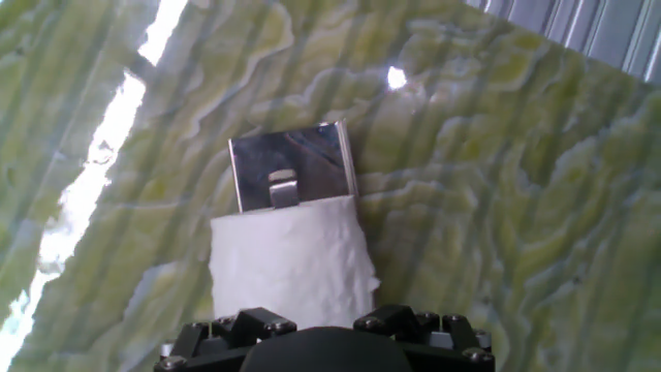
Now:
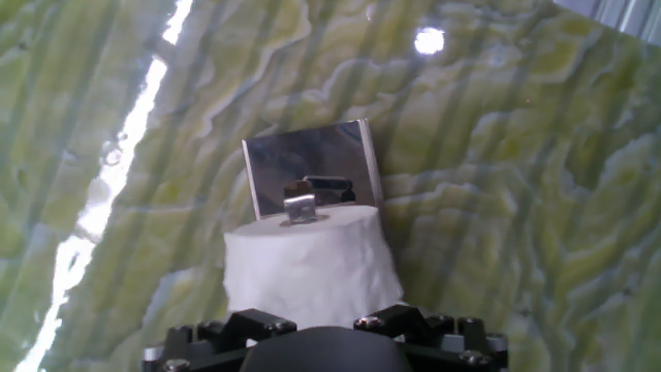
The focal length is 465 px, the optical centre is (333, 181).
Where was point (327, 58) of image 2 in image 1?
[307, 66]
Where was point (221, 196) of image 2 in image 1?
[207, 193]
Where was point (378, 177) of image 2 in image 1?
[353, 174]
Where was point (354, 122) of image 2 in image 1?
[333, 124]
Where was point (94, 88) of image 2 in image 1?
[87, 90]
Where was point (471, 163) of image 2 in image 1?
[437, 163]
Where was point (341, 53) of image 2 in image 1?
[319, 62]
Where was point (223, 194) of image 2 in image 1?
[209, 191]
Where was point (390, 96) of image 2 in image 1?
[365, 102]
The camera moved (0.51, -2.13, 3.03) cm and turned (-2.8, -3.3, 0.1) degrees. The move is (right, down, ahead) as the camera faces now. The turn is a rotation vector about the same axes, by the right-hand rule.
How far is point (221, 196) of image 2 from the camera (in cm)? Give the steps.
Same point in image 1: (207, 193)
Lens distortion: small
With the camera's turn undone = (207, 193) rotated by (2.8, 3.3, -0.1) degrees = (235, 170)
Parallax in y = 170 - 196 = -26 px
Pixels from centre = 170 - 181 = -11 px
Depth = (focal length * move down - pixels from centre * move ahead) / parallax = (465 * (-2.13) - (-11) * 3.03) / (-26) = (-990.45 - (-33.33)) / (-26) = -957.12 / (-26) = 36.8 cm
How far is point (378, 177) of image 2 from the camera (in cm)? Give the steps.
Same point in image 1: (353, 174)
Lens distortion: small
With the camera's turn undone = (353, 174) rotated by (2.8, 3.3, -0.1) degrees = (380, 151)
Parallax in y = 151 - 177 = -26 px
Pixels from centre = 151 - 181 = -30 px
Depth = (focal length * move down - pixels from centre * move ahead) / parallax = (465 * (-2.13) - (-30) * 3.03) / (-26) = (-990.45 - (-90.9)) / (-26) = -899.55 / (-26) = 34.6 cm
